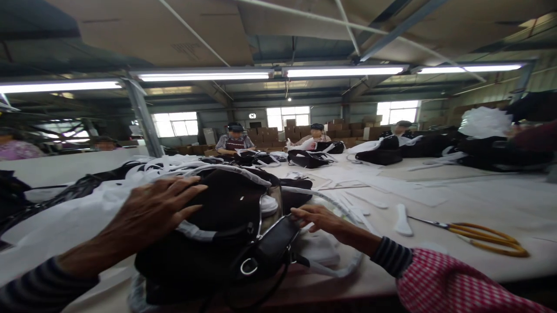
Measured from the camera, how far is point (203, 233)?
10.37 inches

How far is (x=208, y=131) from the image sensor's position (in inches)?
272.77

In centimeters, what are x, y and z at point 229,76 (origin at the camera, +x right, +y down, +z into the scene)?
(-46.2, -95.5, 124.4)

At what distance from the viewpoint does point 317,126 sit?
182.6cm

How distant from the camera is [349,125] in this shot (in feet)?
22.03

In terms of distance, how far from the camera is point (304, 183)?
1.848ft

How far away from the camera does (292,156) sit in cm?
110.6

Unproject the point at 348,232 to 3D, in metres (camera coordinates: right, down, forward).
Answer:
(0.127, 0.188, 0.249)

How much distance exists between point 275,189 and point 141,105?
5.164 ft

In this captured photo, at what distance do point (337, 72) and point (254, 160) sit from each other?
1.29m

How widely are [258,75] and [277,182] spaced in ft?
4.35

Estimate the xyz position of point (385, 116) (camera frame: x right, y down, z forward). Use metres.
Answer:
(5.557, -2.657, 7.085)

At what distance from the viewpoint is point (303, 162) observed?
1.04m

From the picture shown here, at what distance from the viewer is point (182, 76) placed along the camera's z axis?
1186 millimetres

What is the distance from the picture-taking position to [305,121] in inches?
235.94
